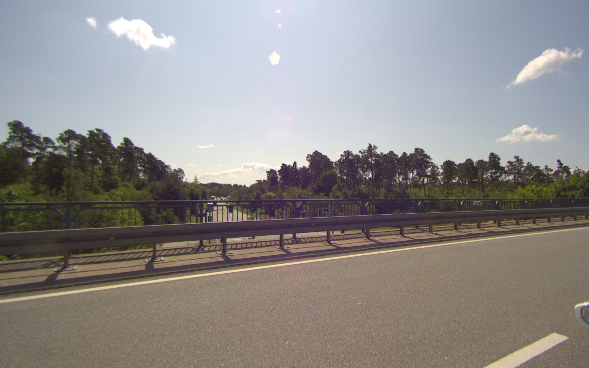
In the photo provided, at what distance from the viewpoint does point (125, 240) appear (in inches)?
201

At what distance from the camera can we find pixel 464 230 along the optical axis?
32.3ft

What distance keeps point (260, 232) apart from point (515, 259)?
5.36 metres

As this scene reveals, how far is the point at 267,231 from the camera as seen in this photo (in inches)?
253

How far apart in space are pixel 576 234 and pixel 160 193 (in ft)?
254

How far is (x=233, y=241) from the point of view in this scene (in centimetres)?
743

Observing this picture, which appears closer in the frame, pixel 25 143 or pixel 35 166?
pixel 25 143

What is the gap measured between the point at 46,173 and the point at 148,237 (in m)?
78.4

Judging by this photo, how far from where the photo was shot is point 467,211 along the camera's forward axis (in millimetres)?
10053

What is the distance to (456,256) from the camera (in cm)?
650

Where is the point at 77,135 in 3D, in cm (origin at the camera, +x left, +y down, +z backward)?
(4972, -1102, -6846)

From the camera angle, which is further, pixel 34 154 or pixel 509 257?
pixel 34 154

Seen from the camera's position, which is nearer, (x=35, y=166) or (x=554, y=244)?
(x=554, y=244)

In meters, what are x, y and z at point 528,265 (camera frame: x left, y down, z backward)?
(-4.54, 1.49, -5.93)

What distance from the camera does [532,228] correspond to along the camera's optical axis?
35.9 feet

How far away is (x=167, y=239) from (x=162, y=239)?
4.1 inches

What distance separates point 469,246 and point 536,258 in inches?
52.9

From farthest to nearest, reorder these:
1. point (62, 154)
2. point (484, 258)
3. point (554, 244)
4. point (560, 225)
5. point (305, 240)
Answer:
point (62, 154) → point (560, 225) → point (554, 244) → point (305, 240) → point (484, 258)

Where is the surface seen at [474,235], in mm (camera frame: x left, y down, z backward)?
(-5455, 1435, -9262)

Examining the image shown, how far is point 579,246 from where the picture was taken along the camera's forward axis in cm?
794

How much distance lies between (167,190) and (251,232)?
245ft

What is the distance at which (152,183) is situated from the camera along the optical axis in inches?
3088

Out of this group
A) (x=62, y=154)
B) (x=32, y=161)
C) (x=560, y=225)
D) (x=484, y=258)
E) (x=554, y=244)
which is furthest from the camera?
(x=32, y=161)
